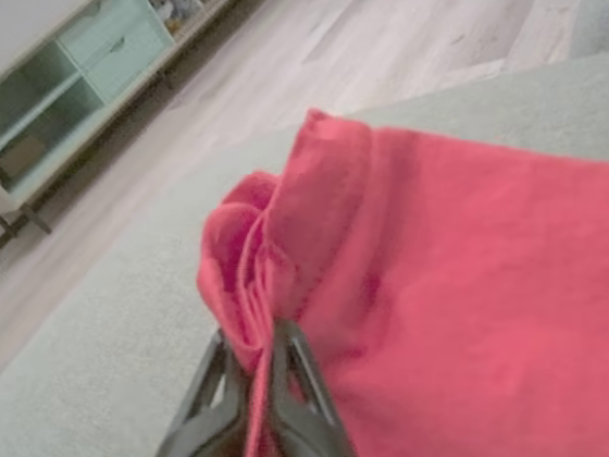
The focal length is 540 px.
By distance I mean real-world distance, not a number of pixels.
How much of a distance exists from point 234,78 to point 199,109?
7.43 inches

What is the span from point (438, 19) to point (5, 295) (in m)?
1.566

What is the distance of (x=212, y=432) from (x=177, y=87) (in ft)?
8.545

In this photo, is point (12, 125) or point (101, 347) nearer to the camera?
point (101, 347)

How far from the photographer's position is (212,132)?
5.914ft

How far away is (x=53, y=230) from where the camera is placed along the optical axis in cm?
193.7

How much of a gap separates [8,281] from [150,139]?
766 mm

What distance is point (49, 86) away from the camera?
208.4 centimetres

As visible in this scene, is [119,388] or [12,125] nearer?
[119,388]

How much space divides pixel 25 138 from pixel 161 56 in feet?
2.157

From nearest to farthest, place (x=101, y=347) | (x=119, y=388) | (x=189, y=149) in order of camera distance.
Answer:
1. (x=119, y=388)
2. (x=101, y=347)
3. (x=189, y=149)

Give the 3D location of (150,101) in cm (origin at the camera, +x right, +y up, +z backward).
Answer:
(-74.4, 60.8, -261.7)

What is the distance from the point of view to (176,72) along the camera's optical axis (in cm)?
279.9

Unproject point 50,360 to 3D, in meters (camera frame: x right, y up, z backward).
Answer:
(-0.189, -0.098, -0.375)

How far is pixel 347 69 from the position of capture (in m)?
1.592

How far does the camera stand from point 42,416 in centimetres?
31.9

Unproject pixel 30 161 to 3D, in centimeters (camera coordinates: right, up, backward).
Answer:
(-104.7, 25.9, -200.5)

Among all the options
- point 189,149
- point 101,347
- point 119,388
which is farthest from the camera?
point 189,149

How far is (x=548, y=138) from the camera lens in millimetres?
268

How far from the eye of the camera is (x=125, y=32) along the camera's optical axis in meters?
2.168

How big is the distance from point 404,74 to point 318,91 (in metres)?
0.284

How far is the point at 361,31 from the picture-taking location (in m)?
1.761
